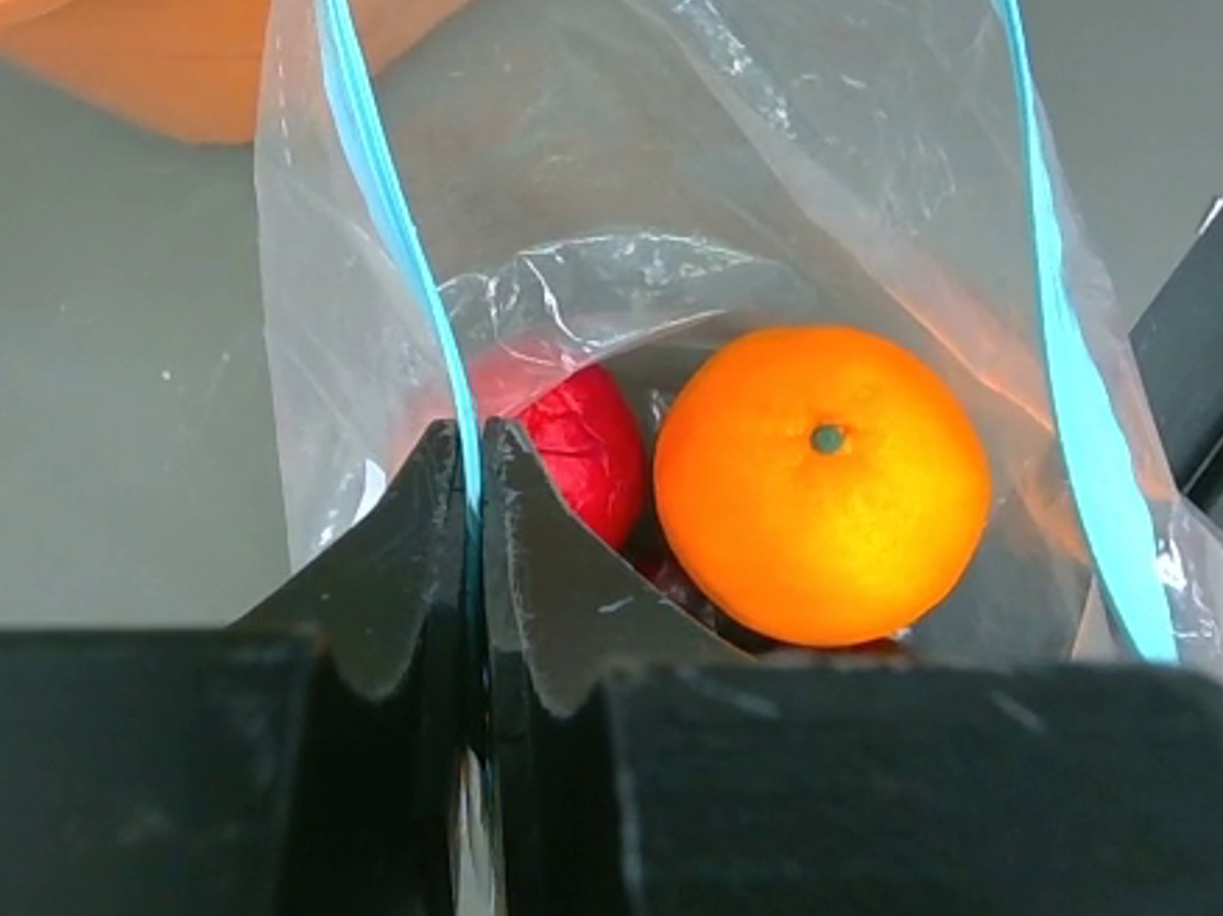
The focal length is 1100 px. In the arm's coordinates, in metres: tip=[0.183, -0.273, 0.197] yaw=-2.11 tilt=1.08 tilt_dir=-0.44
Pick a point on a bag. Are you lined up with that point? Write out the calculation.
Bag: at (693, 26)
Where the gripper would land if lowered straight down: (600, 489)
Offset right in the picture ~ 0.033 m
Offset up in the picture ~ 0.140 m
Picture right, in the arm's axes = (cos(yaw), sin(yaw)) = (cos(-2.11), sin(-2.11)) = (-0.513, -0.858)
Picture up, in the arm's axes = (-sin(yaw), cos(yaw)) = (0.858, -0.513)
Move = offset right * picture right + offset up * picture up = 0.033 * (-0.513, -0.858) + 0.140 * (0.858, -0.513) = (0.103, -0.100) m
New position = tip + move = (0.183, -0.273) + (0.103, -0.100) = (0.286, -0.373) m
Length of the move = sqrt(0.103**2 + (-0.100)**2) = 0.144 m
Lined up (within 0.02 m)? 0.144 >= 0.02, so no
